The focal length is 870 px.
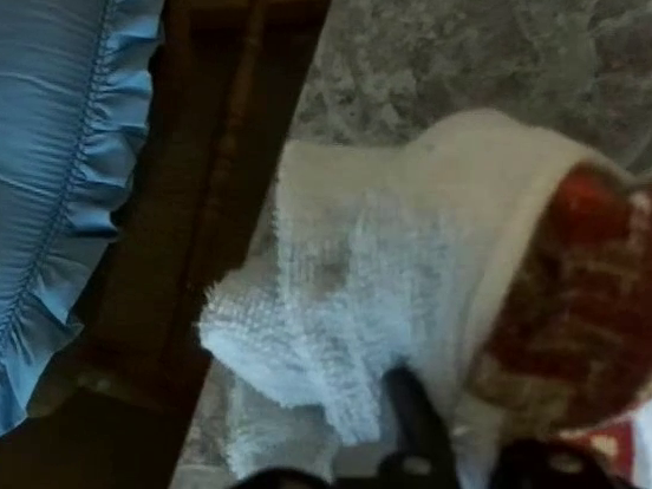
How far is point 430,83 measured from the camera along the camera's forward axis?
1.018 feet

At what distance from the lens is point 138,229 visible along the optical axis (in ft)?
2.262

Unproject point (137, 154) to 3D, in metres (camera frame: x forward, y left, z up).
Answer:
(0.504, 0.110, 0.052)

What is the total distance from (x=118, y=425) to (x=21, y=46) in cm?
54.5

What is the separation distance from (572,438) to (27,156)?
421 mm

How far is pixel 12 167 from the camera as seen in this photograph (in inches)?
19.73

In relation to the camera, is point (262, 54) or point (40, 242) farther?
point (262, 54)

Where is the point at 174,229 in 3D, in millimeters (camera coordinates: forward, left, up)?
(697, 123, 11)

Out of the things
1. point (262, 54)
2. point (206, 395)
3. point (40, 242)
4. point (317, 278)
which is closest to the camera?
point (317, 278)

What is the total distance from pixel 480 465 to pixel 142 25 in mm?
410

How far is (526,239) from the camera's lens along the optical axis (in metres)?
0.151

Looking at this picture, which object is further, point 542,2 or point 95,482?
point 95,482

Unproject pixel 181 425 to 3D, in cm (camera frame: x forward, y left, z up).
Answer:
(91.5, 15.6, -19.6)

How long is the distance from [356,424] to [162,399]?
0.507 meters

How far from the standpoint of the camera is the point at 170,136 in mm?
544

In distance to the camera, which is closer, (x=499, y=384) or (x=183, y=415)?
(x=499, y=384)

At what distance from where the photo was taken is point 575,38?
295 millimetres

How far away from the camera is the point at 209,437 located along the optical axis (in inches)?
12.55

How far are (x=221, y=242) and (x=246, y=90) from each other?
0.125 m

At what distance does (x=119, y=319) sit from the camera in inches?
26.80

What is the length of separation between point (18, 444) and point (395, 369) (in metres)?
0.929

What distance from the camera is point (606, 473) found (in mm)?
126

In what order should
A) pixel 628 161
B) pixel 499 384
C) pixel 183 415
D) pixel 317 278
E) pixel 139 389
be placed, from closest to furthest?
pixel 499 384, pixel 317 278, pixel 628 161, pixel 139 389, pixel 183 415
